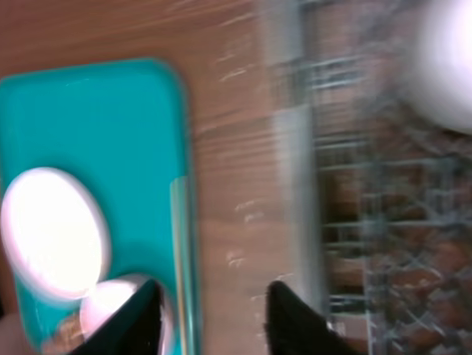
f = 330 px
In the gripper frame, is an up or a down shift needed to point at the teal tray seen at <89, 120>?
Down.
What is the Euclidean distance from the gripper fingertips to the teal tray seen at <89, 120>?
Approximately 359 mm.
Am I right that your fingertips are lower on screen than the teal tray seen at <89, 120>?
Yes.
